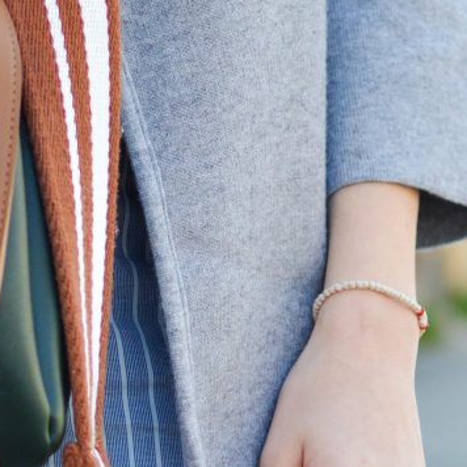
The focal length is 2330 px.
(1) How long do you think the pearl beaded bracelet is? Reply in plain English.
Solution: From one end to the other, the pearl beaded bracelet is roughly 0.056 meters.
